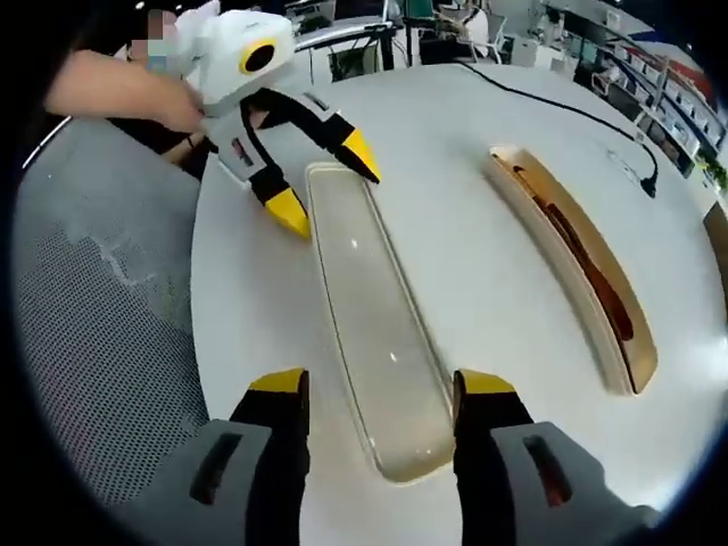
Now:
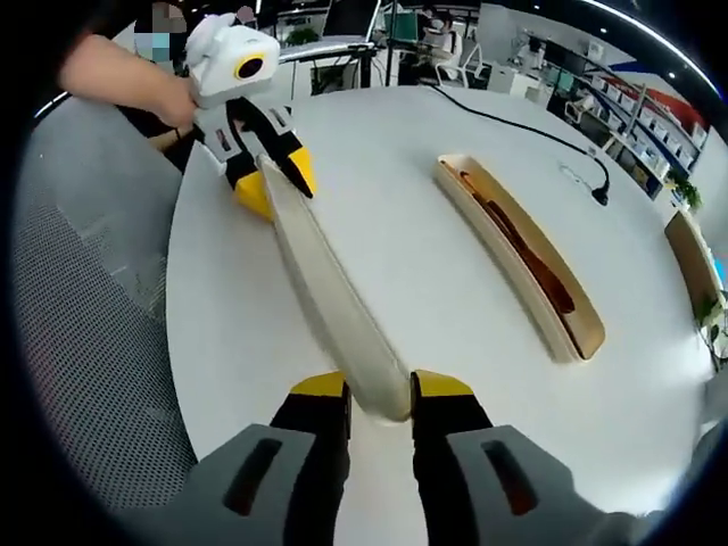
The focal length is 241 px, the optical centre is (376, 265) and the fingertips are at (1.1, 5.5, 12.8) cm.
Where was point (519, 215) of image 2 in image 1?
[582, 222]
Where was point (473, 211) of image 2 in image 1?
[531, 213]
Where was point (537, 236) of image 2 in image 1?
[600, 247]
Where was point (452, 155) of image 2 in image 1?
[503, 147]
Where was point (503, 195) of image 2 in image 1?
[565, 197]
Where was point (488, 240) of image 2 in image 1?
[548, 249]
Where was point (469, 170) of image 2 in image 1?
[524, 164]
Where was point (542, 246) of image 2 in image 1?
[605, 259]
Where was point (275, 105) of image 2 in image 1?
[306, 89]
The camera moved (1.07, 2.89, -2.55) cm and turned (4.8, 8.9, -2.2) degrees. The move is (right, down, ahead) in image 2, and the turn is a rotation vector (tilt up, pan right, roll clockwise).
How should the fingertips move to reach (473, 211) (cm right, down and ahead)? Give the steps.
Same point in image 1: (531, 213)
Lens distortion: large, but it has little effect on this depth
Corrected for the turn = (531, 213) rotated by (-4.8, -8.9, 2.2) degrees = (482, 242)
Disparity in y = 242 − 211 = 31 px
Pixels from centre = 242 − 265 = -23 px
Depth = (focal length × move down − pixels from centre × move ahead) ÷ disparity = (241 × 2.89 − (-23) × (-2.55)) ÷ 31 = (696.49 − 58.65) ÷ 31 = 637.84 ÷ 31 = 20.6 cm
Right of the camera ≈ 8.9 cm
Down from the camera ≈ -5.0 cm
From the fingertips = (right, down, depth) − fingertips = (8.9, -5.0, 20.6) − (1.1, 5.5, 12.8) = (7.8, -10.5, 7.8) cm
Is that point where the fingertips would close? no
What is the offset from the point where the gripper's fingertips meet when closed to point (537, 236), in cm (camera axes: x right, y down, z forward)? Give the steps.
Same point in image 1: (600, 247)
Lens distortion: large, but it has little effect on this depth
Corrected for the turn = (600, 247) rotated by (-4.8, -8.9, 2.2) degrees = (538, 275)
Disparity in y = 275 − 236 = 39 px
Pixels from centre = 275 − 265 = 10 px
Depth = (focal length × move down − pixels from centre × move ahead) ÷ disparity = (241 × 2.89 − 10 × (-2.55)) ÷ 39 = (696.49 − (-25.5)) ÷ 39 = 721.99 ÷ 39 = 18.5 cm
Right of the camera ≈ 14.8 cm
Down from the camera ≈ -2.7 cm
From the fingertips = (right, down, depth) − fingertips = (14.8, -2.7, 18.5) − (1.1, 5.5, 12.8) = (13.7, -8.2, 5.7) cm
Is that point where the fingertips would close? no
